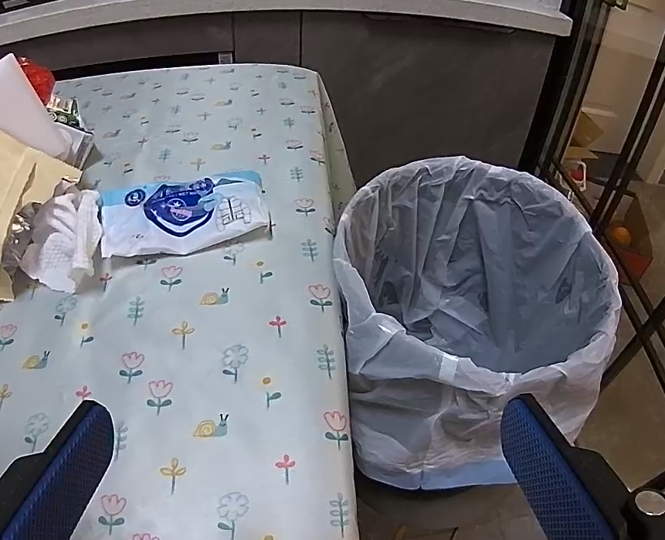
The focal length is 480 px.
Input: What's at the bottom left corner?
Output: It is a dark blue and black gripper finger with a textured surface.
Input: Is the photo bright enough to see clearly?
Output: Yes, the scene is lit well enough to make out the main objects.
Input: Distance, the bin @ (476, 309) to pixel (463, 236)?
Output: About 113 mm apart.
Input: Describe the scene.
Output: A table with a flower and snail patterned cover stands in front of dark grey cabinets, with a blue and white packet and some crumpled items on it. Beside it is a bin lined with a whitish plastic bag. Two dark blue gripper fingers show at the bottom of the picture.
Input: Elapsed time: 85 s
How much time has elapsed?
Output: 85 seconds have elapsed.
Input: Say the depth of the bin @ (476, 309).
Output: About 573 mm from the camera.
Input: Would you say pixel (225, 188) sits under 500 mm away from the camera? Write 1 for yes and 0 for no.
Output: 1
